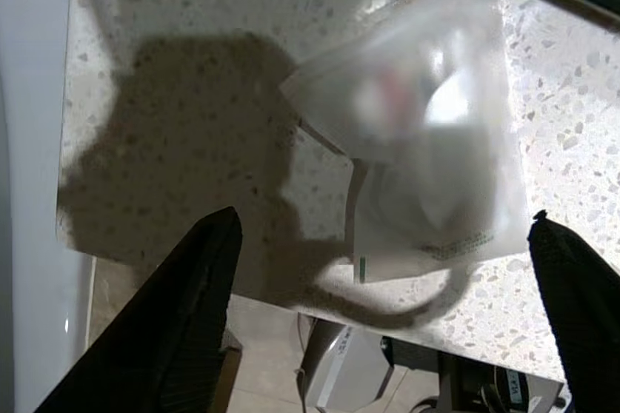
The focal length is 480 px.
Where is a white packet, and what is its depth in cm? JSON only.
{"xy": [401, 96], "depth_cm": 13.9}
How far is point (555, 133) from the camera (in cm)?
15.9
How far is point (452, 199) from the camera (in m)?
0.152
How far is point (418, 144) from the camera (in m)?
0.143
